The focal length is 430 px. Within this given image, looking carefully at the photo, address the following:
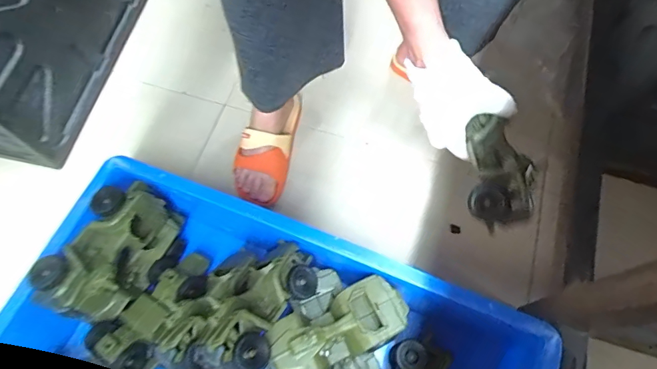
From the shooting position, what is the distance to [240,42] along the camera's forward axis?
0.56 m

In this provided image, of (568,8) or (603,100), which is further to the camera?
(568,8)

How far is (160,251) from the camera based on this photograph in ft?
2.09

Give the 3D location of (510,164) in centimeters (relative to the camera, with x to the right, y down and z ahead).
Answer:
(22.0, -2.4, 51.7)

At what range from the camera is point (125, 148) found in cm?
93.0

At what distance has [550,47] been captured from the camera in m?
0.83

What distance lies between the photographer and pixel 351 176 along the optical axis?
76.9 cm

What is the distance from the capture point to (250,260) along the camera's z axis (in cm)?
60.4

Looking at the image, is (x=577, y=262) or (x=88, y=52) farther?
(x=88, y=52)

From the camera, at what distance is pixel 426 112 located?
50.9cm

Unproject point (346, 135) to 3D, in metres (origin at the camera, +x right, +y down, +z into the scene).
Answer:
(0.033, -0.091, 0.794)

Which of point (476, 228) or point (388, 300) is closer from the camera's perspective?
point (388, 300)

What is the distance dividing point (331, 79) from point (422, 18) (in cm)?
40.2

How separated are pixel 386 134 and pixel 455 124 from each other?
0.30 metres

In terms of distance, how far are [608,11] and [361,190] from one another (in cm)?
49.8

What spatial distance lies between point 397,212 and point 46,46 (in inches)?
24.72

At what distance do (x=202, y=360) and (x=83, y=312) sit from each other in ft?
0.62

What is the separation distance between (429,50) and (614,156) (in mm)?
342

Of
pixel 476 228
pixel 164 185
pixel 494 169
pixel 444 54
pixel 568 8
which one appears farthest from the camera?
pixel 568 8

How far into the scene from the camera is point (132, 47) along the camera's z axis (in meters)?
0.89

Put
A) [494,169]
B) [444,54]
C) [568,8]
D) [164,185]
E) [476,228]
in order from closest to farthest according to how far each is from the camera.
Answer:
1. [444,54]
2. [494,169]
3. [164,185]
4. [476,228]
5. [568,8]

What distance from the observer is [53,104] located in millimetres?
721

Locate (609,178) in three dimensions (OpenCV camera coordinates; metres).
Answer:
(0.388, -0.008, 0.590)
